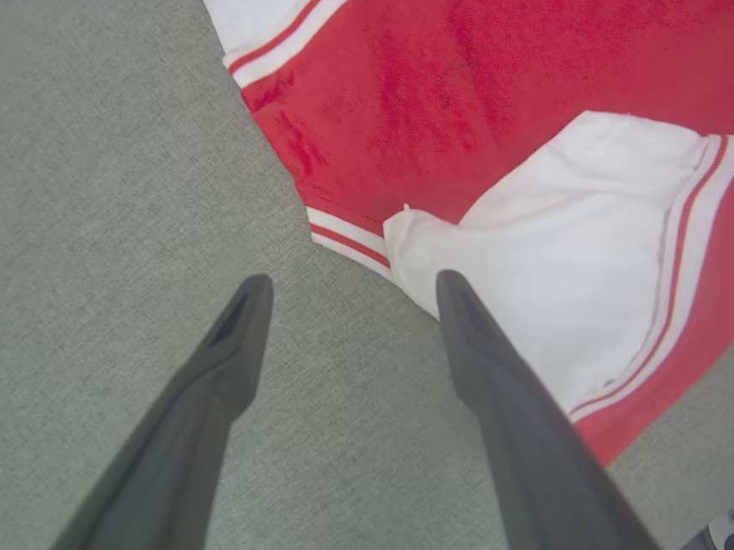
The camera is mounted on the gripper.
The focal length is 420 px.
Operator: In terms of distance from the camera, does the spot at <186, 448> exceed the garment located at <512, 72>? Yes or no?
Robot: no
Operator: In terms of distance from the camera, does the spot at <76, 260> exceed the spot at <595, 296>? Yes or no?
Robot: yes
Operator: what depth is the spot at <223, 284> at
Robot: It's about 19.4 cm away.
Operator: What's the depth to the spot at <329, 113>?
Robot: Maybe 18.7 cm.
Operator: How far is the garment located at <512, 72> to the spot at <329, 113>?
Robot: Roughly 8.6 cm.
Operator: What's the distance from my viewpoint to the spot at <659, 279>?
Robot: Depth: 16.8 cm.
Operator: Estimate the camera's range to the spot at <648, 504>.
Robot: That's 18.8 cm.
